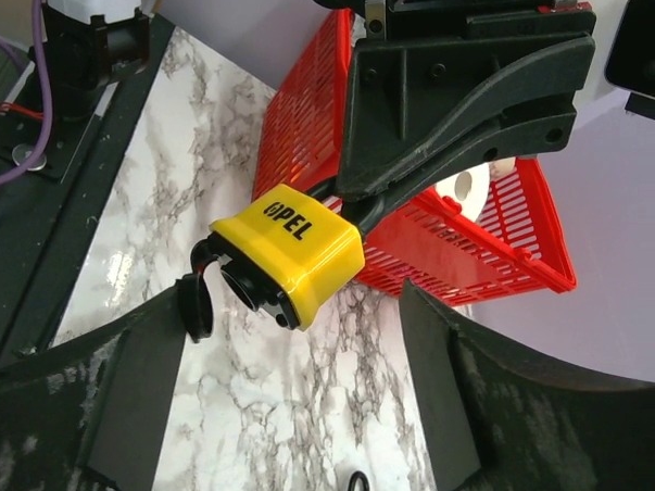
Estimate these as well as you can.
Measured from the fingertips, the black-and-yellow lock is 2 cm away.
